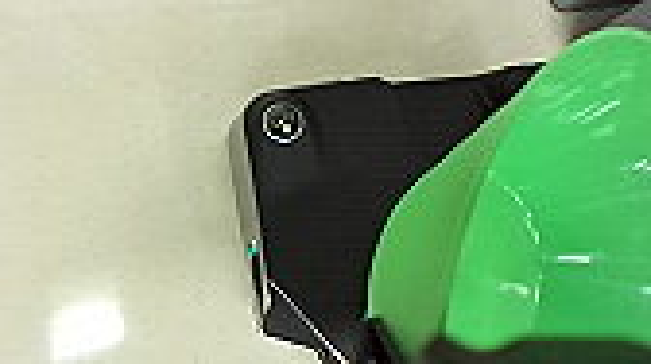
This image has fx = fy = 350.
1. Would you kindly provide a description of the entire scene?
A glossy, curved green object occupies the right side of the view and partly covers a flat black object with a round, lens-like feature near one corner. Both are seen against a pale, speckled surface that reflects a bright patch of light. Some dark parts are also visible along the lower edge and in the upper right corner.
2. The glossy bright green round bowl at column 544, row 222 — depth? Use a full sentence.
Measured from the camera, the glossy bright green round bowl at column 544, row 222 is 18.3 cm away.
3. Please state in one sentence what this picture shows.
The picture shows a shiny, curved green object partly covering a flat black object with a round, lens-like feature, against a pale, speckled surface.
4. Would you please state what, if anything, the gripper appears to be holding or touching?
Unclear from this view
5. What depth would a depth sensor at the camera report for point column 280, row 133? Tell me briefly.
The scene depth at point column 280, row 133 is 47.7 cm.
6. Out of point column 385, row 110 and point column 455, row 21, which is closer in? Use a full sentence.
Of point column 455, row 21 and point column 385, row 110, the one nearer the lens is point column 385, row 110.
